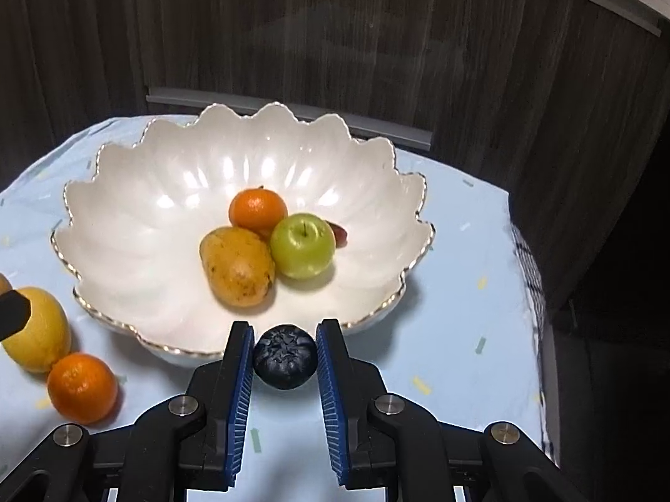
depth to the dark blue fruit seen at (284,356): 11.0cm
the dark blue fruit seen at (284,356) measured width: 2.0cm
